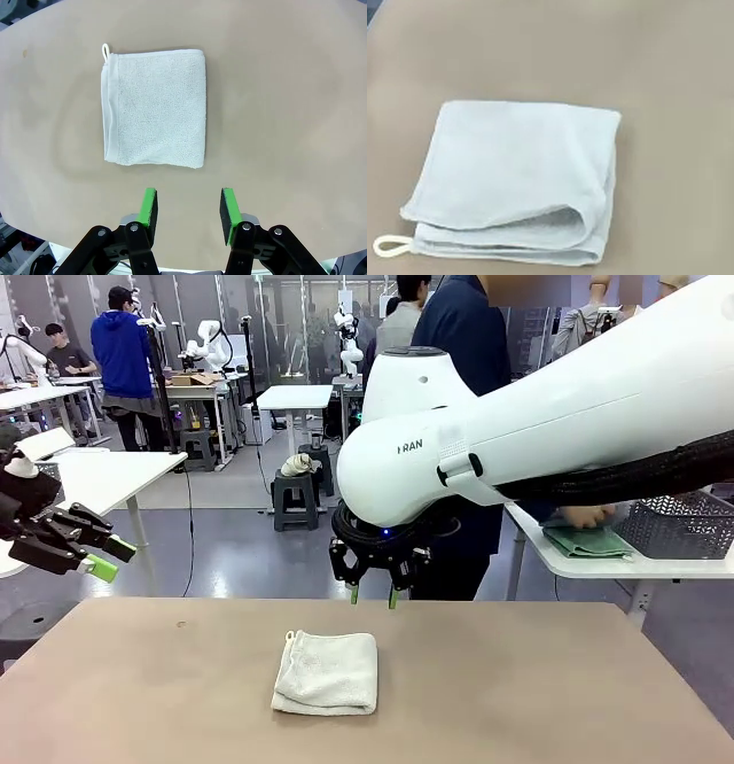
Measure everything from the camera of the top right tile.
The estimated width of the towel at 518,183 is 0.191 m.
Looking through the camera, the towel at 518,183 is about 0.518 m away.
